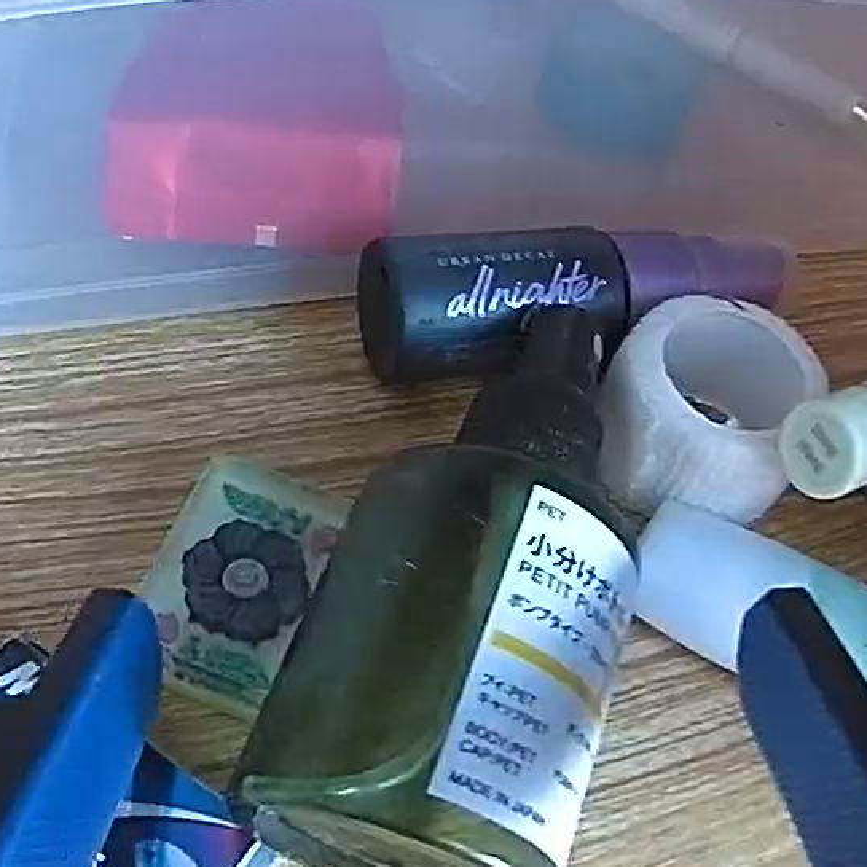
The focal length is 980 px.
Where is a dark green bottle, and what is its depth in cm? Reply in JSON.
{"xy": [427, 733], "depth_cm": 9.9}
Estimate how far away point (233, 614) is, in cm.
13.5
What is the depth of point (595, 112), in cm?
16.6
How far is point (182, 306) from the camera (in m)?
0.179
